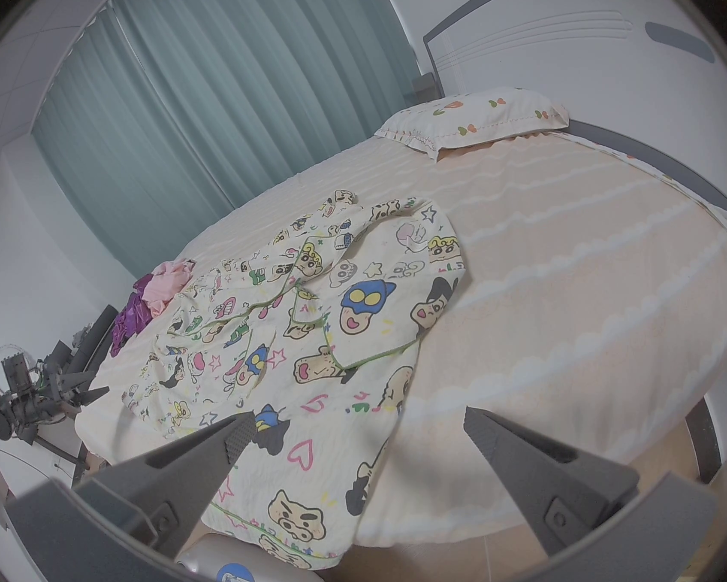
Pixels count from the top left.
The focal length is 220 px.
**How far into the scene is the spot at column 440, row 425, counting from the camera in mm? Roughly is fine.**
122

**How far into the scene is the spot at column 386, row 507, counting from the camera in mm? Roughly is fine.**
98

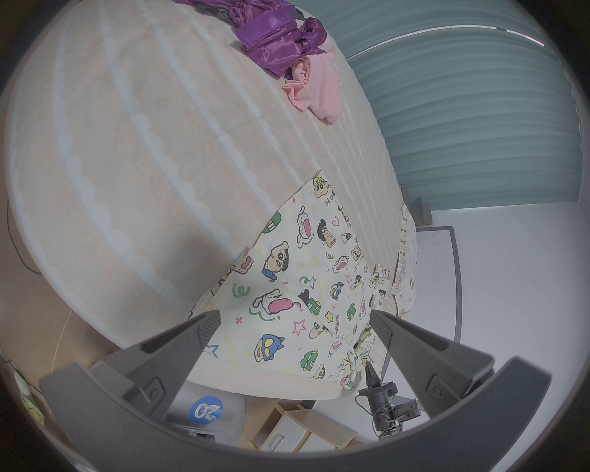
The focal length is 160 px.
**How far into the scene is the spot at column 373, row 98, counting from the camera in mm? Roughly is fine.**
955

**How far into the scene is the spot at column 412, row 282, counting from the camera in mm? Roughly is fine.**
766

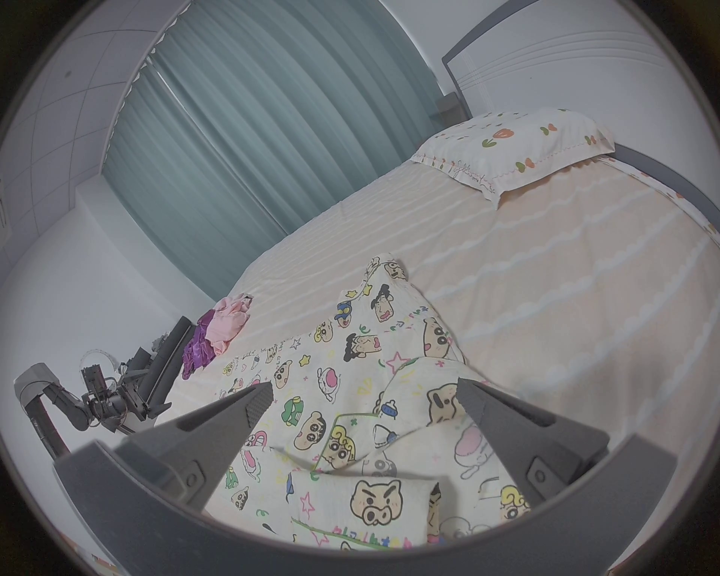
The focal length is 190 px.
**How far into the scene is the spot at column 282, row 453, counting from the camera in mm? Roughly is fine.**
202

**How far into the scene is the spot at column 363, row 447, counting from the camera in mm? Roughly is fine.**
164

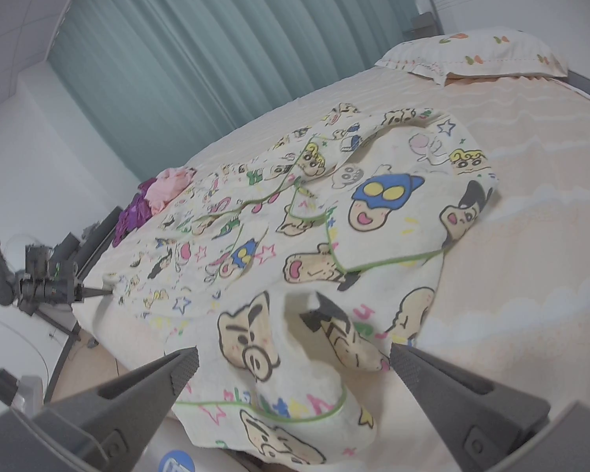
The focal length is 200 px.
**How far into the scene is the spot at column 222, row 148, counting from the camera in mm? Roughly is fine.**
930

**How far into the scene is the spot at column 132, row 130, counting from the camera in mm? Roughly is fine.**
1683

